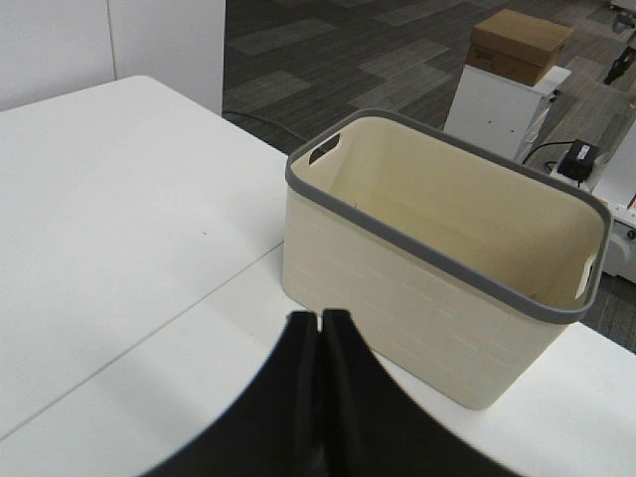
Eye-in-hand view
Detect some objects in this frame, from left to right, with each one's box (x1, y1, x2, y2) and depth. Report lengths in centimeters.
white cabinet: [0, 0, 114, 110]; 98.3 cm
white cabinet: [108, 0, 226, 113]; 129.4 cm
beige storage bin: [283, 110, 611, 408]; 49.5 cm
white cabinet: [444, 66, 570, 162]; 229.1 cm
brown cardboard box: [466, 9, 572, 85]; 213.6 cm
black power adapter: [557, 139, 599, 183]; 216.6 cm
white cabinet: [592, 124, 636, 283]; 199.6 cm

